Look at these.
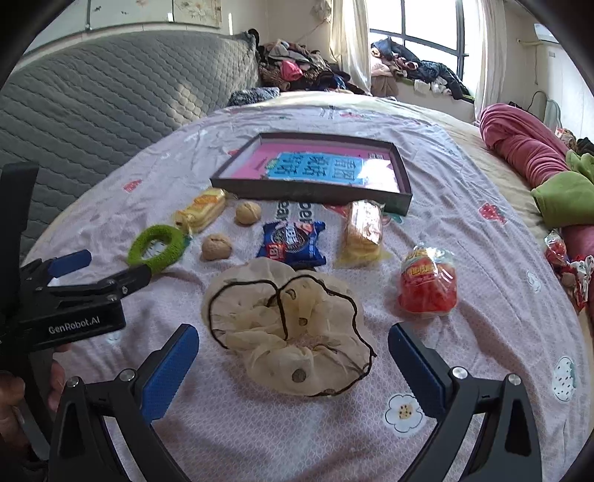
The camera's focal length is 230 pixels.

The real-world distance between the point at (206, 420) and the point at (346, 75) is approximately 251.9 cm.
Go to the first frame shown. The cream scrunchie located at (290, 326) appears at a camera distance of 14.4 cm.
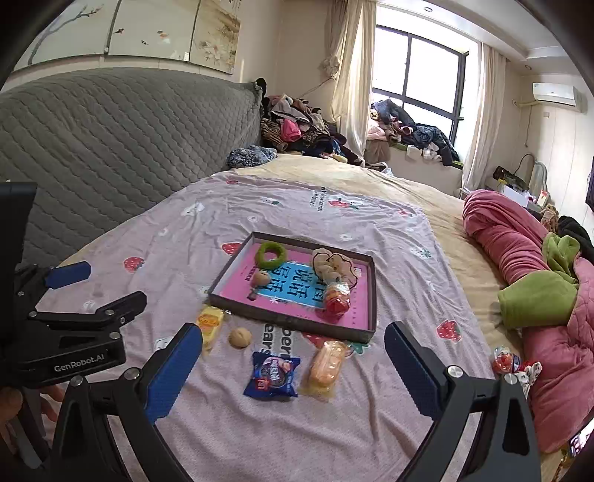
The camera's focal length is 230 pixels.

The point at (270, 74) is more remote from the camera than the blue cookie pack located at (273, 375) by 169.2 cm.
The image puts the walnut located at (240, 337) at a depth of 33.6 cm.
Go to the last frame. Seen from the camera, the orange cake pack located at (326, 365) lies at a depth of 29.5 cm.
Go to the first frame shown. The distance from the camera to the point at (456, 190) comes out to 33.7 cm.
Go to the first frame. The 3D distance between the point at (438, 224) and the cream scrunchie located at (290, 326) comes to 25.3 cm.
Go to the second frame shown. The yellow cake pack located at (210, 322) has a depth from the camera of 34.2 cm.
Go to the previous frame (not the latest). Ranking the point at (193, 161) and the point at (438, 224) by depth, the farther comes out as the point at (193, 161).
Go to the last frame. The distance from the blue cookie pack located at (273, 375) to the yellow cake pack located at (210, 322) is 13.5 cm.
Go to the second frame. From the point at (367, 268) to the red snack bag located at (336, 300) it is 18.6 cm.
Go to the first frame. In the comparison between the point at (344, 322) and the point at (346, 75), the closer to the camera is the point at (344, 322).
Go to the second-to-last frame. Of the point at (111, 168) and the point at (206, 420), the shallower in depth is the point at (206, 420).
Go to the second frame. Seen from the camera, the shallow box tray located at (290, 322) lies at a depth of 37.9 cm.
